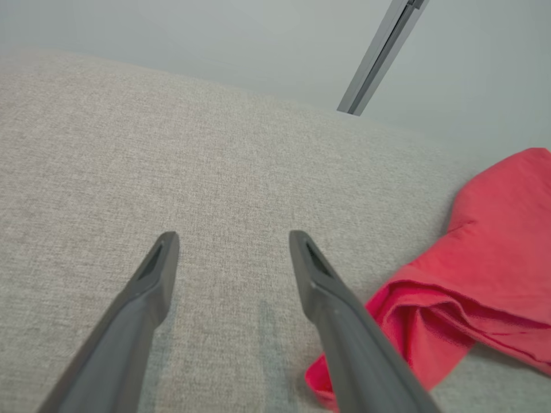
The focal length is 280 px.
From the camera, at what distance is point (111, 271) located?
12.5cm

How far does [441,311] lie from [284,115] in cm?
21.4

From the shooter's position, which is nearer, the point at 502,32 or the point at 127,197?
the point at 127,197

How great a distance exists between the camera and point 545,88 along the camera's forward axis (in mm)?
647

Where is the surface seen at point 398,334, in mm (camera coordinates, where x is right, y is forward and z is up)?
(53, 131, -56)

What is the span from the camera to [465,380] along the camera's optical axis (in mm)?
150

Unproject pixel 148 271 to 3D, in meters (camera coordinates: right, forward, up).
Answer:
(-0.038, 0.081, -0.020)

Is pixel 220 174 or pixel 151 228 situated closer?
pixel 151 228

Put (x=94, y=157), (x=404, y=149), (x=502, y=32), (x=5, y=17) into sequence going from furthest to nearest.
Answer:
(x=502, y=32) → (x=5, y=17) → (x=404, y=149) → (x=94, y=157)

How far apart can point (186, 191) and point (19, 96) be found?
0.529ft

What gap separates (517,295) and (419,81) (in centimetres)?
56.2

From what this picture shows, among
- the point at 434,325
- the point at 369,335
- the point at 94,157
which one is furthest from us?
the point at 94,157

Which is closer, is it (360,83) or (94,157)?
(94,157)

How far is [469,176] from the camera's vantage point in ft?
1.02

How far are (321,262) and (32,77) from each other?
286 millimetres

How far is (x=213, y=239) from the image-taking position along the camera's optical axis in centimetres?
15.5

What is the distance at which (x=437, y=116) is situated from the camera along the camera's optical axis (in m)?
0.68

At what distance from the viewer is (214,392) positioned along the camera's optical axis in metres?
0.11

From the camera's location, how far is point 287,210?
7.37 inches

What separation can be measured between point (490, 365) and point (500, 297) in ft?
0.12

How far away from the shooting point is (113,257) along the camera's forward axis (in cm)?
12.9

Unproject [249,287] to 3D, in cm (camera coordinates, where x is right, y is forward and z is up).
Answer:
(-1.3, 14.3, -4.1)

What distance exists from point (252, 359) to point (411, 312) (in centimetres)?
7.3
